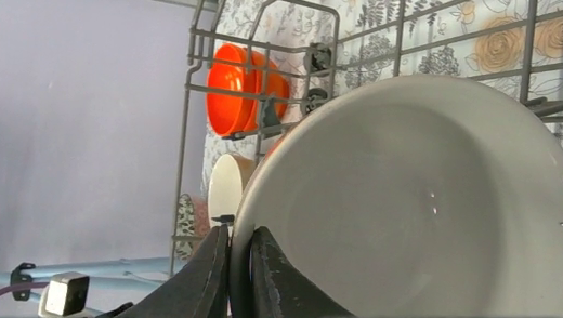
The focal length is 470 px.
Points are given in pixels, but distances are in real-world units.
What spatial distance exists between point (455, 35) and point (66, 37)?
2.194 feet

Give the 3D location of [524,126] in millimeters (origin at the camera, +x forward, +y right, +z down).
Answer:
(166, 82, -11)

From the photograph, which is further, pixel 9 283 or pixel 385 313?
pixel 9 283

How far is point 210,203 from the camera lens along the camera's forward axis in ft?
2.127

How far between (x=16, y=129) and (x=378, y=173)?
2.485 ft

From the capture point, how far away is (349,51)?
48.6 cm

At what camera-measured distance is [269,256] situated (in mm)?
108

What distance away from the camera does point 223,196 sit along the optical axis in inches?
24.49

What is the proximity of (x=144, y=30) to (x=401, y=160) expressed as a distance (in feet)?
2.499

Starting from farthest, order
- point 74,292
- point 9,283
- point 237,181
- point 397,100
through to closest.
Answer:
1. point 9,283
2. point 237,181
3. point 74,292
4. point 397,100

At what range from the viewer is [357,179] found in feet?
0.620

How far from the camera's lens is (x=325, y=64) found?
0.504 m

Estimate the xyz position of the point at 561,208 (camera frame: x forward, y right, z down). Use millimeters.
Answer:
(171, 98, 17)

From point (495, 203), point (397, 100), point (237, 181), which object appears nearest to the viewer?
point (397, 100)

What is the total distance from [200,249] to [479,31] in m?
0.305

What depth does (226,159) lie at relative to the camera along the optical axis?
1.964 feet

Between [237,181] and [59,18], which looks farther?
[59,18]

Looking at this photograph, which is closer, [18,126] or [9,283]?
[9,283]

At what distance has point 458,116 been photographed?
0.174 meters

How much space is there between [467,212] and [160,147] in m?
0.751

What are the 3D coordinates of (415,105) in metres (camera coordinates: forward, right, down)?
(0.171, 0.047, -0.019)

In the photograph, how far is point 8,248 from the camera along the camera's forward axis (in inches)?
30.40
